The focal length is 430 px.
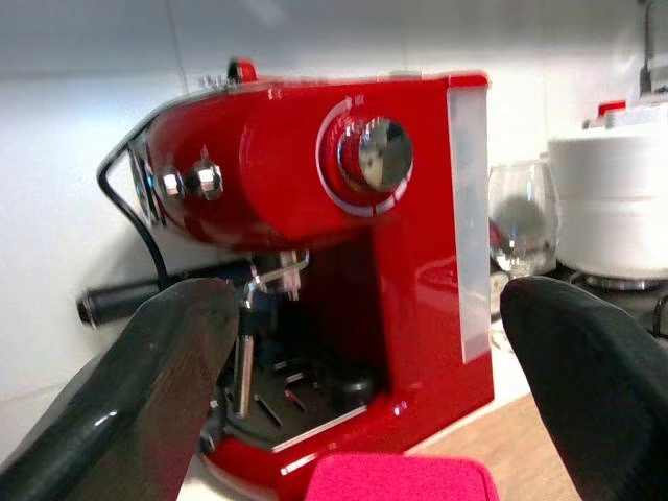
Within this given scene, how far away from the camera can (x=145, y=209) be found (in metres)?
0.325

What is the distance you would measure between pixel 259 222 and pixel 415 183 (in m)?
0.116

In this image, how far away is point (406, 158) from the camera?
0.276 m

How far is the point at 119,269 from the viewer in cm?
44.3

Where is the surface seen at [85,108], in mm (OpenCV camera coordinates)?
(-252, -146, 412)

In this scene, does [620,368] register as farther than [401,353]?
No

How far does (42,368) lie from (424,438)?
37.9 centimetres

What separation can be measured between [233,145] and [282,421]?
22.1cm

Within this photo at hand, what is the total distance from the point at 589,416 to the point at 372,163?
0.216 metres

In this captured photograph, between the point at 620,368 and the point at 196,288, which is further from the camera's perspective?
the point at 196,288

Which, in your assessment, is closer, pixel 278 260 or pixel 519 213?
pixel 278 260

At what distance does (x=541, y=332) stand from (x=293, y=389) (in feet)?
1.076

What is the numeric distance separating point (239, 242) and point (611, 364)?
245mm

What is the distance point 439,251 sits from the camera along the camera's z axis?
324 mm

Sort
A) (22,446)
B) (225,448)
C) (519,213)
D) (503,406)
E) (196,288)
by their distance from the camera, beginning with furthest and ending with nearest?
(519,213) > (503,406) > (225,448) > (196,288) > (22,446)

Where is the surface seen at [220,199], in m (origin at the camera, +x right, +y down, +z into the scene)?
(-0.073, -0.034, 0.261)

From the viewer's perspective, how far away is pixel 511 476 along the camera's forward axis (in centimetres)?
30.4

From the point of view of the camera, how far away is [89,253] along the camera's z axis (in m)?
0.429

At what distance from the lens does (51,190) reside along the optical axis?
40.9 cm

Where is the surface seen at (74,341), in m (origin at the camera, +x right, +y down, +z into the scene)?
(-0.273, 0.090, 0.432)

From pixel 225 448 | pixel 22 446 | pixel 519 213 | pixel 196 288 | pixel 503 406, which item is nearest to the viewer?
pixel 22 446

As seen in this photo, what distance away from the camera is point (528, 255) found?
18.76 inches

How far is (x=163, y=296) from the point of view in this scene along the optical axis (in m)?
0.078
